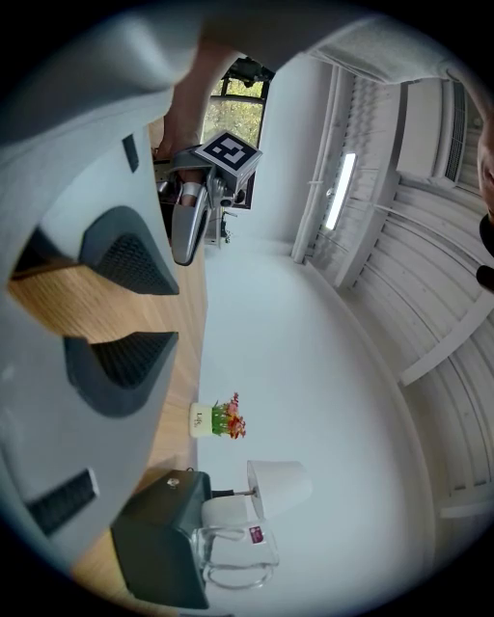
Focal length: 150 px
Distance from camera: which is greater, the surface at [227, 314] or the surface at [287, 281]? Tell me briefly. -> the surface at [287, 281]
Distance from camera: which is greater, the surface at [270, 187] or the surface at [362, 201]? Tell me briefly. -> The surface at [270, 187], I'd say.
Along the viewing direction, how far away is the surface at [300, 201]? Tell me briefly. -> It's roughly 2.41m from the lens.
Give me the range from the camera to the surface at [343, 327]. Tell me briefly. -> Estimated at 1.59m.
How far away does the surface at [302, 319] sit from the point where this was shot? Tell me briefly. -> About 1.60m.
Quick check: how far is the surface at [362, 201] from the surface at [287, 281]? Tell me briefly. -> It comes to 1.75m.
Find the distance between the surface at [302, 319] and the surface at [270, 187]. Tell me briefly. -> The distance is about 2.49m.
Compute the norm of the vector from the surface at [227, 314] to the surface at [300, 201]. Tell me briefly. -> Close to 2.67m.
